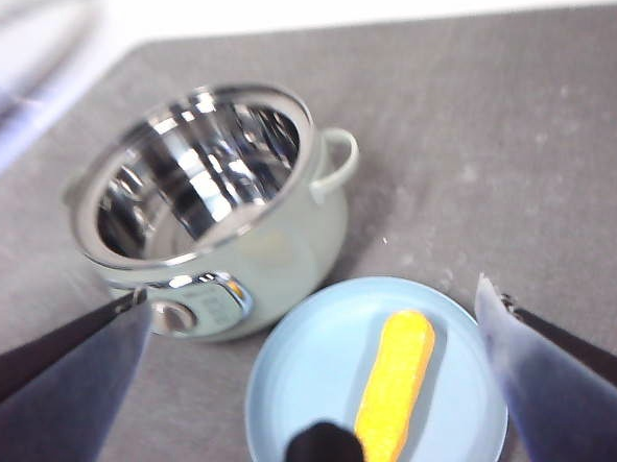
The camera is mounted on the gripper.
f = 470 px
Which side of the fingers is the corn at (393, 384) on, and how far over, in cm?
right by 5.5cm
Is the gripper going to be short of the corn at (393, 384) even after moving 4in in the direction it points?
yes
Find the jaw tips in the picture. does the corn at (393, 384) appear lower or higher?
lower
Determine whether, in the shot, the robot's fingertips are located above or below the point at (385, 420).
above
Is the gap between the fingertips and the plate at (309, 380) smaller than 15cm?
no
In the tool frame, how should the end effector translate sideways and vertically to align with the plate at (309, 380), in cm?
left by 0.6cm, down by 20.5cm
